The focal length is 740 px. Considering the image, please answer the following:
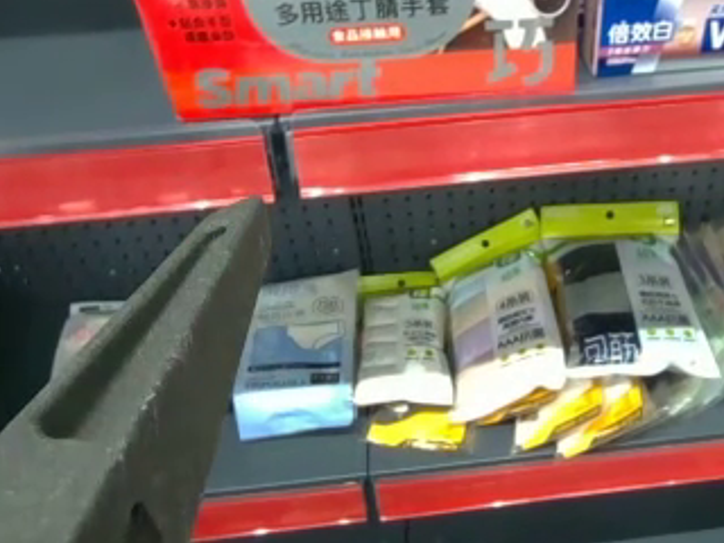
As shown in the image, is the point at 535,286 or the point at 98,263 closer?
the point at 535,286

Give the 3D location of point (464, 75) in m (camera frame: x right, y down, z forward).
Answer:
(0.057, -0.110, 0.412)

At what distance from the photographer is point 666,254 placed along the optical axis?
2.450 ft

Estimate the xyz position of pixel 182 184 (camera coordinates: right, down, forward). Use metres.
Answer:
(-0.102, -0.051, 0.451)

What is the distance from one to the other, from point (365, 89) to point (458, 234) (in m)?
0.444

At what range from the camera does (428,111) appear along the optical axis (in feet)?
1.375

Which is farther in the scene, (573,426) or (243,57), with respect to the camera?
(573,426)

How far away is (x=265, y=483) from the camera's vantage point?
29.19 inches

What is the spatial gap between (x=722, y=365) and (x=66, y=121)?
570 millimetres

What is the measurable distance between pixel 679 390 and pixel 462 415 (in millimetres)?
206

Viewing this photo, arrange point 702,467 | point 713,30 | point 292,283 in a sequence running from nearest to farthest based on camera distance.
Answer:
point 713,30 → point 702,467 → point 292,283

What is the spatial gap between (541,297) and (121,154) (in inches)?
17.31

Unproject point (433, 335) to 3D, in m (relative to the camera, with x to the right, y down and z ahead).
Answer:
(0.074, 0.067, 0.783)

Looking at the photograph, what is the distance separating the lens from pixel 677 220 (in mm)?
784

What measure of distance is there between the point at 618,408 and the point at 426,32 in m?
0.417

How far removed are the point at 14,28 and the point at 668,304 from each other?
1.916 feet

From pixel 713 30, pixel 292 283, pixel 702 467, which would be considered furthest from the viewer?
pixel 292 283

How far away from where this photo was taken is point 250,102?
437 millimetres

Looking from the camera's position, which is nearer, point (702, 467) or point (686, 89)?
point (686, 89)

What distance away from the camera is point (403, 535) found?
3.401ft

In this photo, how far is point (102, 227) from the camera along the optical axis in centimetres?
87.0

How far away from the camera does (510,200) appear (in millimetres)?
823

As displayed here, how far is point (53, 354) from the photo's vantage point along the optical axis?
89.1cm
